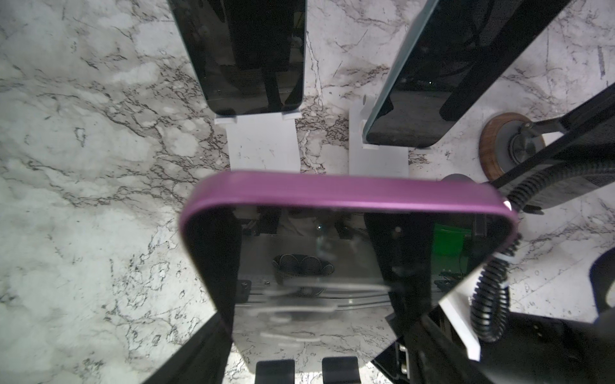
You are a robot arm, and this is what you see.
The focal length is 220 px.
For point (470,168) and point (225,136), how much farther from the camera is the first? Answer in meters. Roughly is fine.
roughly 0.04 m
For point (109,264) and point (294,12), how much farther from the camera is the first? Answer in meters. Roughly is fine.
roughly 0.06 m
For point (501,154) and point (175,12), how much farther from the camera is the first? Answer in meters. Roughly is fine.
roughly 0.14 m
Estimate the real-world distance between point (86,166) and point (225,136). Answer in meters. Roughly is fine.
roughly 0.12 m
